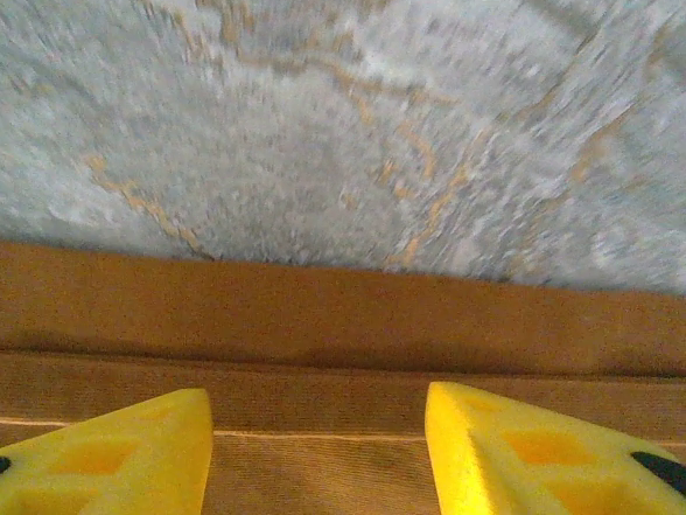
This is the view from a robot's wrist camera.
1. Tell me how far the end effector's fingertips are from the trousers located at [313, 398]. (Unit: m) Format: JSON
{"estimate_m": 0.023}
